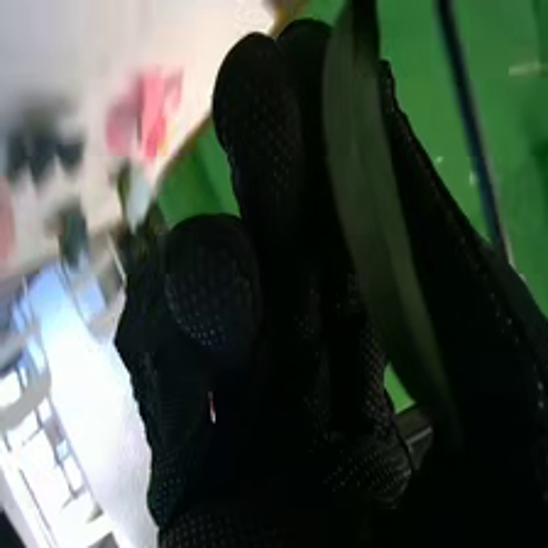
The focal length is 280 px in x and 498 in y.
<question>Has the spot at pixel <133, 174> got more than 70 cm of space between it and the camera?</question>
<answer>No</answer>
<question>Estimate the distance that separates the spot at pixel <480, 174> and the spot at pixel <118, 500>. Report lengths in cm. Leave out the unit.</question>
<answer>355.1</answer>
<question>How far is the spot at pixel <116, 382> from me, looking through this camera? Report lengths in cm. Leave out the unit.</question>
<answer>273.8</answer>
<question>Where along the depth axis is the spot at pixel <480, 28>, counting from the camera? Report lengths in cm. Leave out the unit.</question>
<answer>103.1</answer>
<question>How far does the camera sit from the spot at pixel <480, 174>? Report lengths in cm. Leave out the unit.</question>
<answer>38.7</answer>
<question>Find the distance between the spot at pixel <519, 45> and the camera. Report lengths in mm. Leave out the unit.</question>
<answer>1012</answer>
